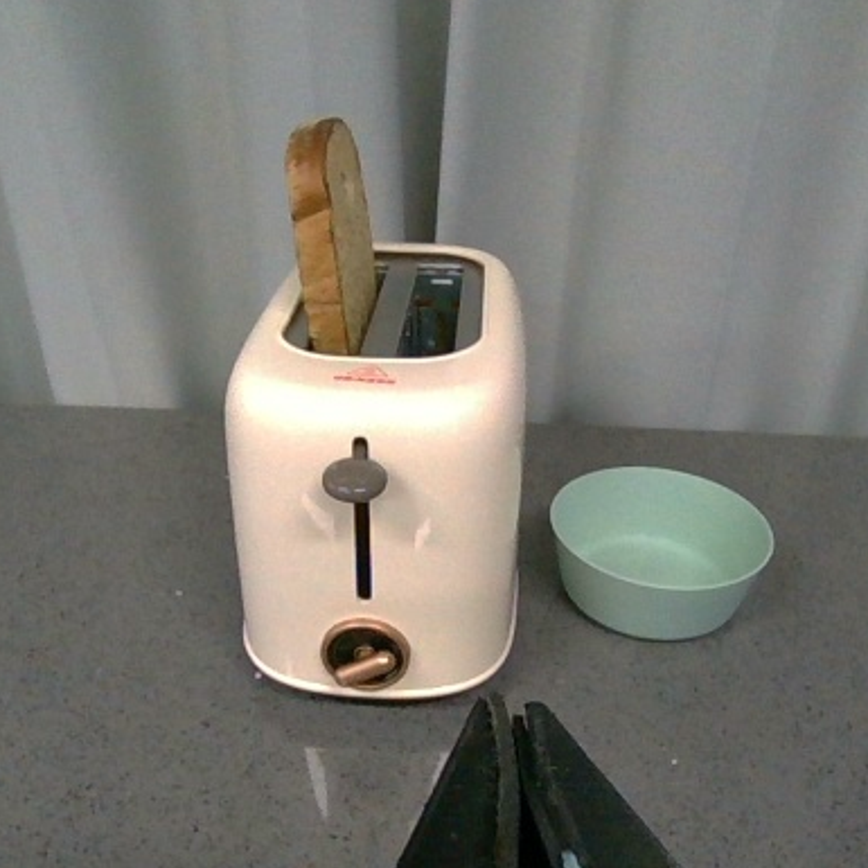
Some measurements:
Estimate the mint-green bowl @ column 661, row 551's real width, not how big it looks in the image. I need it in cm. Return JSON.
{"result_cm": 11.3}

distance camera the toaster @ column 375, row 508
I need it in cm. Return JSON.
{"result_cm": 35.2}

